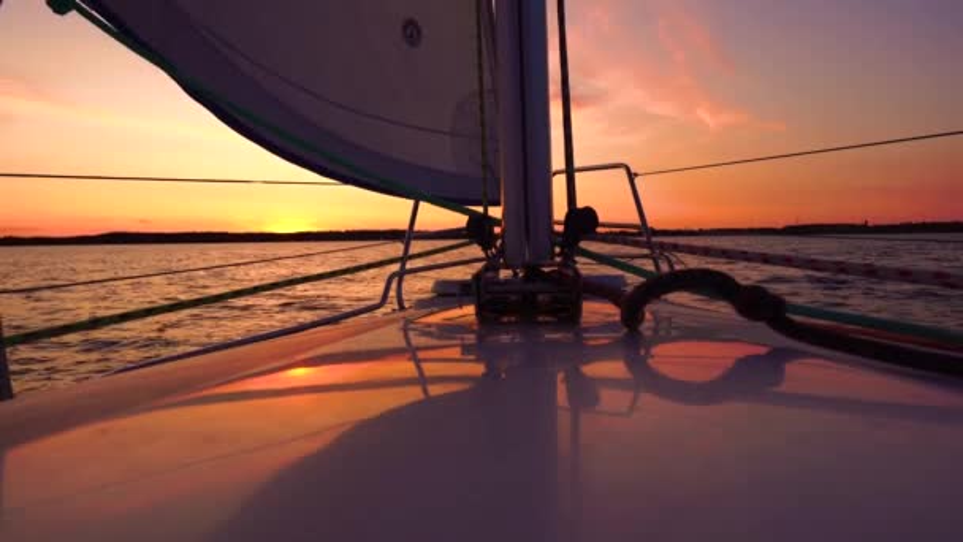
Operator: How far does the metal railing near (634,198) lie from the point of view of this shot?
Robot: The metal railing near (634,198) sits about 146.7 in away.
